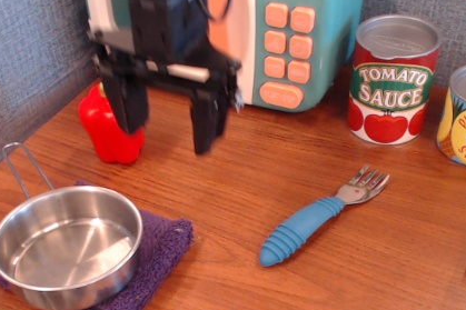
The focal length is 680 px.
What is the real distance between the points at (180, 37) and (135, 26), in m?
0.03
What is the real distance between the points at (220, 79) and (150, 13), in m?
0.06
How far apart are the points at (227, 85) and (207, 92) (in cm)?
1.3
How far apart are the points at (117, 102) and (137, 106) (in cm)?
2.0
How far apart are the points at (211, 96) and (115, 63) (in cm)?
7.1
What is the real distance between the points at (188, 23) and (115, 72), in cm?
5.8
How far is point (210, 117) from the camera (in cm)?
40.6
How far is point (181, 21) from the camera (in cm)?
38.7
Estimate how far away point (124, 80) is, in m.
0.42
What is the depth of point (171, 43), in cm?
38.7
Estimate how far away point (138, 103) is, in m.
0.45
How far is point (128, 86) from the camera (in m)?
0.43
